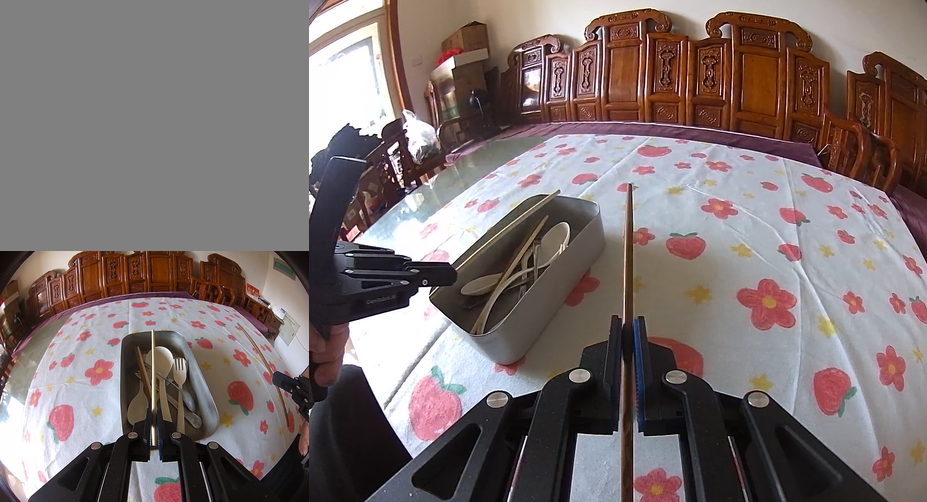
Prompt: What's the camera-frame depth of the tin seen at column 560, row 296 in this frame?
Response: 10.3in

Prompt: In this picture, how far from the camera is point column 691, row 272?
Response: 11.3in

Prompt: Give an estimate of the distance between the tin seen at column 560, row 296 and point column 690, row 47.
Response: 52.5in

